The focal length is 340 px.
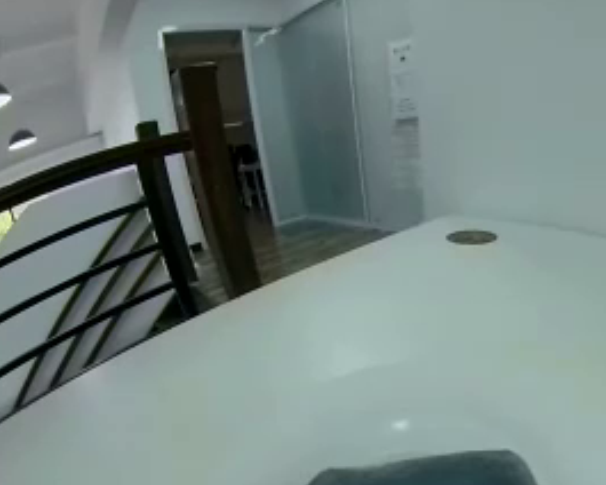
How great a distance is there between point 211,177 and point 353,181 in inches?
103.44

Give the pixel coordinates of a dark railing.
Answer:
(40, 293)

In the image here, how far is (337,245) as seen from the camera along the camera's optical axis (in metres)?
3.757

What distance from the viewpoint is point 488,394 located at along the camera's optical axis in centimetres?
14.7

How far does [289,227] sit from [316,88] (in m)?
1.829

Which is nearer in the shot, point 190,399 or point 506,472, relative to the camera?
point 506,472

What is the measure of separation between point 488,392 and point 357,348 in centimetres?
9.3

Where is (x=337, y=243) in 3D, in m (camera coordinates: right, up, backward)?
(0.367, -0.007, -3.849)

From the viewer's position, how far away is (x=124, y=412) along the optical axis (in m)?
0.212

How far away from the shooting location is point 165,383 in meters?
0.234

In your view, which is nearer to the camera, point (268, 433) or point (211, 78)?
point (268, 433)

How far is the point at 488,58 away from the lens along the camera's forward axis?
0.407m

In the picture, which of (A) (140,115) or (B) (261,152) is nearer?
(A) (140,115)

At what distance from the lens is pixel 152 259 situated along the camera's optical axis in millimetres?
2055

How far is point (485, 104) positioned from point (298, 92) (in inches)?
173.26

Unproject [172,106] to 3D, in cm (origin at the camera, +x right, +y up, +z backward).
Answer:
(-147.3, 151.9, -400.0)

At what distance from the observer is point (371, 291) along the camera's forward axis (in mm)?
297

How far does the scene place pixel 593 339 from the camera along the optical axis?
16.0 cm
